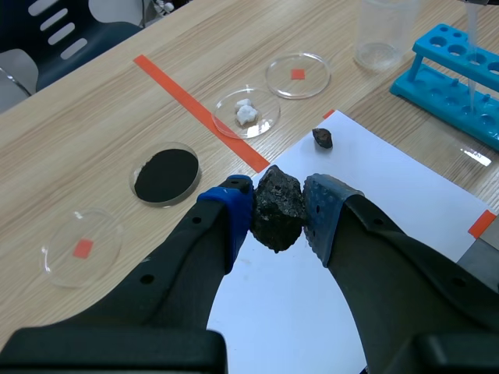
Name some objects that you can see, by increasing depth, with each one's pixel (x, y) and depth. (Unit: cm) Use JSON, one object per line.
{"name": "white paper sheet", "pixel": [282, 312], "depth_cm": 27.9}
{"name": "clear petri dish", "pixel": [86, 247], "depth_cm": 33.8}
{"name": "blue test tube rack", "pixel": [444, 97], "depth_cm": 36.4}
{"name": "clear petri dish", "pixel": [164, 174], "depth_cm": 36.8}
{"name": "clear plastic cup", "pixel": [384, 29], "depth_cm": 37.7}
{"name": "white rock", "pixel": [246, 114], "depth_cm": 39.1}
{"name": "clear petri dish", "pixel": [267, 105], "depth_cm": 41.0}
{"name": "clear petri dish", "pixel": [295, 75], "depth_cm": 43.3}
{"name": "dark blue chair", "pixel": [19, 29], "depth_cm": 87.7}

